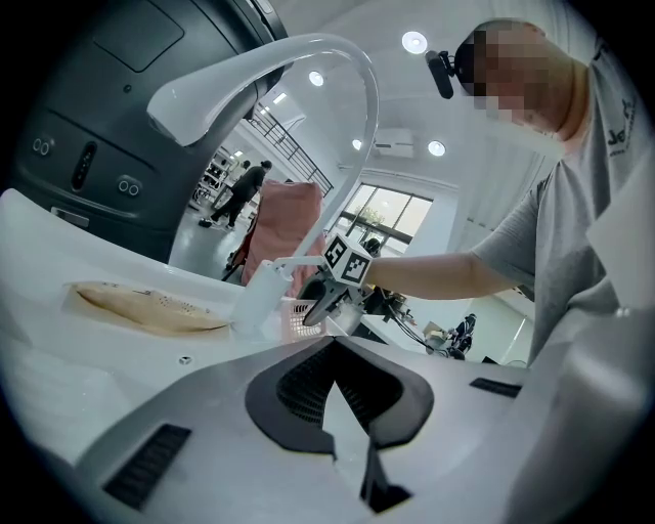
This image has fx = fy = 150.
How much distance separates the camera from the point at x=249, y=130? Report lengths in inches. 147.2 inches
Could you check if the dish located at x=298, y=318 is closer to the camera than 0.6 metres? Yes
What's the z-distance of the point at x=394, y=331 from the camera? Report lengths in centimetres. 102.0 centimetres
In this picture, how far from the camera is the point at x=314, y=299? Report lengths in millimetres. 346 millimetres
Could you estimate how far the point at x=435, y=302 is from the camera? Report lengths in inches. 148.6 inches
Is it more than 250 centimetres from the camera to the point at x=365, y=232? Yes
